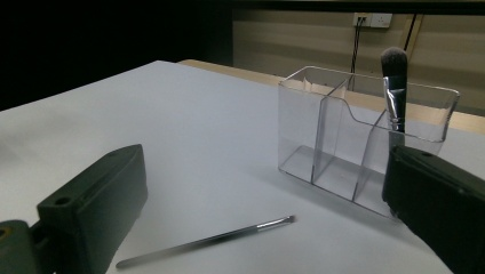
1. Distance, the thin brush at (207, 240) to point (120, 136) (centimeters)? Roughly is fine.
around 23 centimetres
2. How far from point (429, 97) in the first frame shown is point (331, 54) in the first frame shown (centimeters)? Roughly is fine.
around 135 centimetres
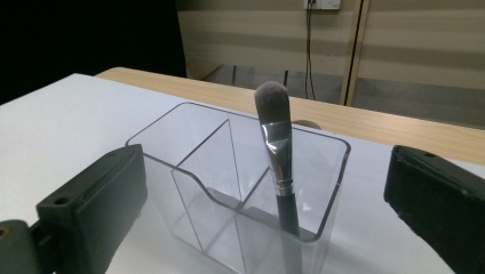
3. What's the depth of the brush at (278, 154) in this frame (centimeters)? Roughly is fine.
around 15 centimetres
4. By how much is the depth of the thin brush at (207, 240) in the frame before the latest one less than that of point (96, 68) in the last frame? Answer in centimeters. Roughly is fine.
77 centimetres
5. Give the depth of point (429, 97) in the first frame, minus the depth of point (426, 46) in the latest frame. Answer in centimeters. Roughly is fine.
-91 centimetres
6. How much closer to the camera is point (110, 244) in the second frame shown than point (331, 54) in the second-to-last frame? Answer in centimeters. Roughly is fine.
136 centimetres
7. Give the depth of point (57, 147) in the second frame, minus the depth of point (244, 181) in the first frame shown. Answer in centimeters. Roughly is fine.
8 centimetres
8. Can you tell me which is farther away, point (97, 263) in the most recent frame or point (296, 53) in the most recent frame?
point (296, 53) in the most recent frame
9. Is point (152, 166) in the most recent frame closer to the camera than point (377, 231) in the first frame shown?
yep
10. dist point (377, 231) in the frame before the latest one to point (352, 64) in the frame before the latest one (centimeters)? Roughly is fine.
around 137 centimetres
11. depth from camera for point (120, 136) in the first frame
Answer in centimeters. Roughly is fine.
around 35 centimetres
